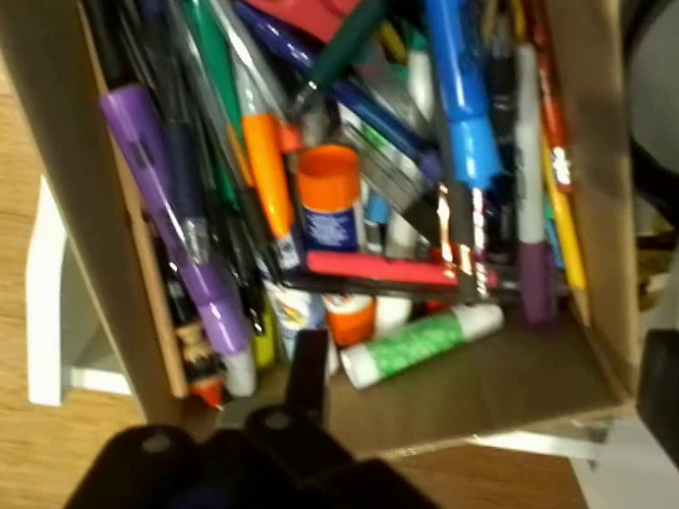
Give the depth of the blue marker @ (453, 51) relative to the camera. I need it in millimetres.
274mm
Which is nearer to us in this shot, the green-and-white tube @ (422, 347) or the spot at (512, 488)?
The green-and-white tube @ (422, 347)
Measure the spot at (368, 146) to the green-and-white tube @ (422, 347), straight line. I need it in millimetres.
98mm
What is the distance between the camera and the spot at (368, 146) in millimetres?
311mm
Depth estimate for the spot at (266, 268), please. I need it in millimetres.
314mm
